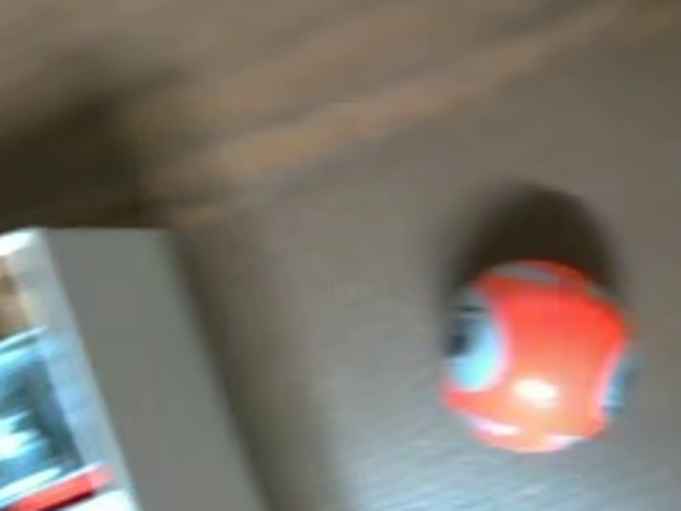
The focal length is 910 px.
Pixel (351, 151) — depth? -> 12.6 in.
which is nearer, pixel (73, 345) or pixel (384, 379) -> Pixel (73, 345).
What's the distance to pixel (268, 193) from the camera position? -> 12.8 in.
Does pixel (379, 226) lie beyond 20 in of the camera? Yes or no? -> No.
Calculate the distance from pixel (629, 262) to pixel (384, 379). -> 3.7 in.
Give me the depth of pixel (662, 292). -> 11.9 in.
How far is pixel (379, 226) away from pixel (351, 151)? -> 1.1 in.
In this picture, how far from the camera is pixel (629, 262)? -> 11.9 in.
